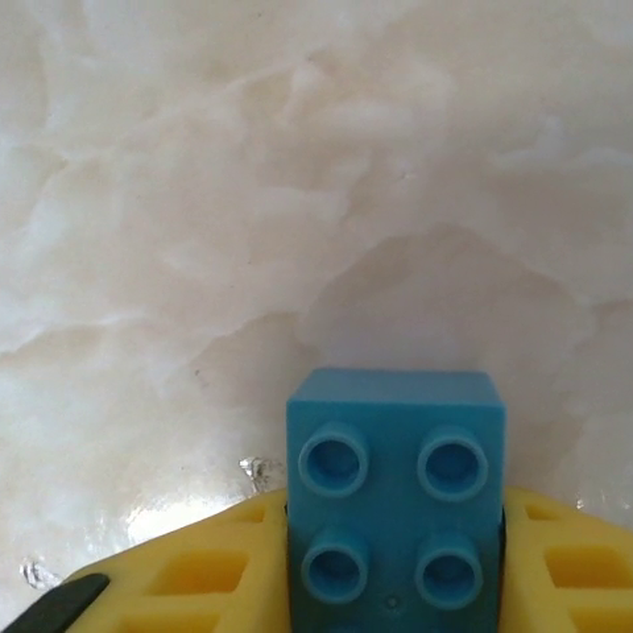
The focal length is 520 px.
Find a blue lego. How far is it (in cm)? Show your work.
Location: (396, 451)
Opposite edges: (289, 500), (501, 500)
Size in pixels = 501 − 289 = 212 px
True size ≈ 3.1 cm
Distance from the camera = focal length × true size / size in pixels = 520 × 3.1 / 212 = 7.6 cm
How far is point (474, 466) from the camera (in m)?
0.072
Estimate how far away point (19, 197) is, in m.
0.092
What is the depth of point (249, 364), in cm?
9.4
